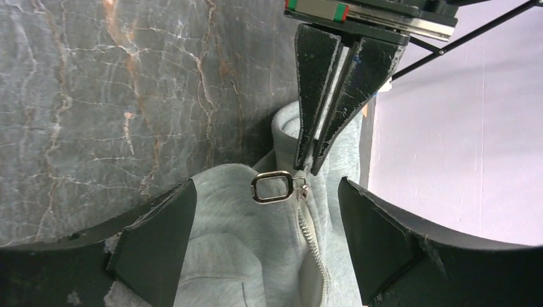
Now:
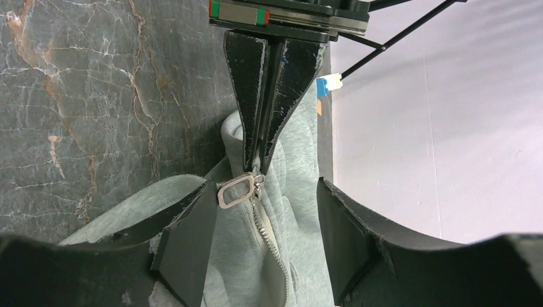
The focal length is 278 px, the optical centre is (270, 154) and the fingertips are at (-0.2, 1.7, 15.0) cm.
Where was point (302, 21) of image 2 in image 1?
[382, 20]
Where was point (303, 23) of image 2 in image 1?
[383, 23]
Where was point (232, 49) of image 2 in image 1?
[303, 43]
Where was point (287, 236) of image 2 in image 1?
[327, 239]
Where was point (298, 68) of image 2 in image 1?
[370, 70]
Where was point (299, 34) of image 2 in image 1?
[378, 34]
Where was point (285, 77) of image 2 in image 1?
[354, 77]
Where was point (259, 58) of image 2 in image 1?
[330, 55]
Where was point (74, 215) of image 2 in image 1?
[138, 191]
